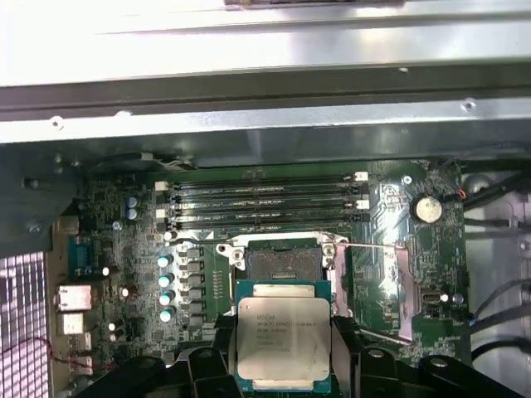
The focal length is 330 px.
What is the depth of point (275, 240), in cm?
25.6
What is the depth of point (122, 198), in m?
0.260
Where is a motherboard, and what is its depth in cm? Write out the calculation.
Pixel: (164, 246)
Edges: (69, 264), (464, 261)
Size in the image = √((464 - 69)² + (264 - 261)²) = 395 px
Real size ≈ 30.6 cm
Distance = focal length × real size / size in the image = 330 × 30.6 / 395 = 25.6 cm
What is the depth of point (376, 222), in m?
0.257
